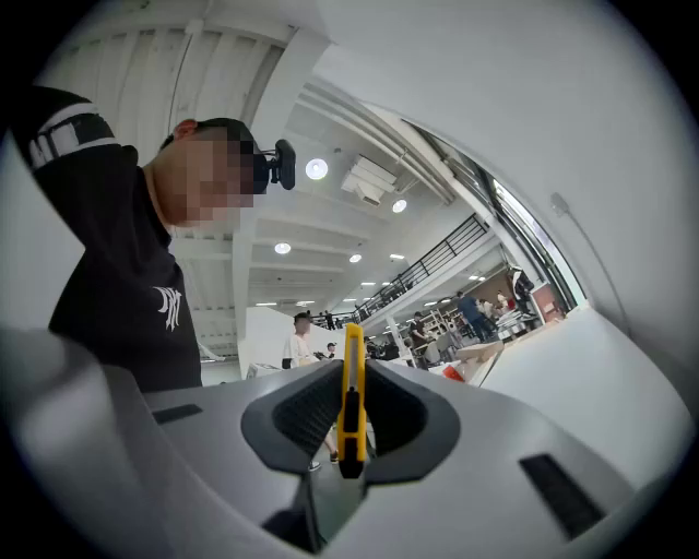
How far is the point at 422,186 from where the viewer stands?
4122mm

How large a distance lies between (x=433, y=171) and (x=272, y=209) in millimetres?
3779

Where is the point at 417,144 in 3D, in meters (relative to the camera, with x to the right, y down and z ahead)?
(1.186, -2.375, 2.359)

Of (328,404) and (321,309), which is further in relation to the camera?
(321,309)

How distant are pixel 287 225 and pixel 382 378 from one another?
442.4 cm

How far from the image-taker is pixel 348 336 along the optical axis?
0.114m

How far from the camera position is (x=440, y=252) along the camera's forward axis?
4.731m

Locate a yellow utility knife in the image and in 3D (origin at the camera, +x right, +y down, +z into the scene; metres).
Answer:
(352,401), at (0.001, 0.078, 0.090)

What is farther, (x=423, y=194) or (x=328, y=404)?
(x=423, y=194)

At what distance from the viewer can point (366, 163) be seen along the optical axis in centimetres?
304.9

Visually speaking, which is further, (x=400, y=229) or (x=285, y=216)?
(x=400, y=229)

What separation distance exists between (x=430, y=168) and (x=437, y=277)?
2.953 metres

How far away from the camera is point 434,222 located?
4.719 metres

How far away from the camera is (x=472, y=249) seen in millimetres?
3832

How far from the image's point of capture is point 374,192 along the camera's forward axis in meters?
3.826

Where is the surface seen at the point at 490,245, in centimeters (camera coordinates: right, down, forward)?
(367.2, -85.4, 354.2)

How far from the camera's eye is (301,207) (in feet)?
12.118

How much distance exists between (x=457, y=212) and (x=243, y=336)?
6597 millimetres
